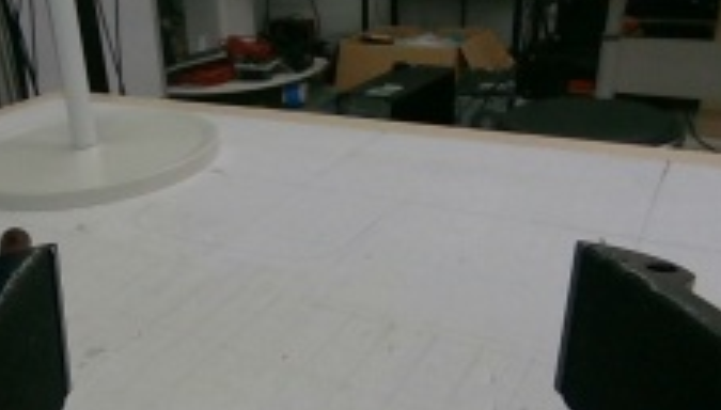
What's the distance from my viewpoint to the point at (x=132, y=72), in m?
Its depth is about 2.753 metres.
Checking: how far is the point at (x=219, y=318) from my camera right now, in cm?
31.4 centimetres or so.
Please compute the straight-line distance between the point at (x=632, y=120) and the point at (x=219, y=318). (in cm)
Approximately 116.8 centimetres.
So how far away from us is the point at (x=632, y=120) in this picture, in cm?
About 133.4 centimetres from the camera.
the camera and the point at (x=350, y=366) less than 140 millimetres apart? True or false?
false
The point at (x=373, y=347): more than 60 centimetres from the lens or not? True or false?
false
